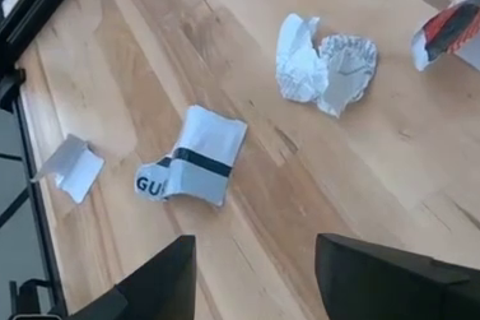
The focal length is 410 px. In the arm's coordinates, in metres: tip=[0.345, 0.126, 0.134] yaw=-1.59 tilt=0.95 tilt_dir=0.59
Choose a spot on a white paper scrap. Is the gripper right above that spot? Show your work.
White paper scrap: at (71, 163)
Spot straight below the gripper: (405, 294)
Offset right in the image ≈ -0.287 m
Offset up in the image ≈ 0.141 m
Image right, in the arm's axes = (cos(yaw), sin(yaw)) = (cos(-1.59), sin(-1.59)) = (-0.019, -1.000)
Image up, in the arm's axes = (-sin(yaw), cos(yaw)) = (1.000, -0.019)
Move = offset right * image right + offset up * image up = -0.287 * (-0.019, -1.000) + 0.141 * (1.000, -0.019) = (0.146, 0.284) m
New position = tip + move = (0.345, 0.126) + (0.146, 0.284) = (0.491, 0.410) m
Distance to move = sqrt(0.146^2 + 0.284^2) = 0.319 m
Lined up (within 0.02 m)? 0.319 >= 0.02, so no
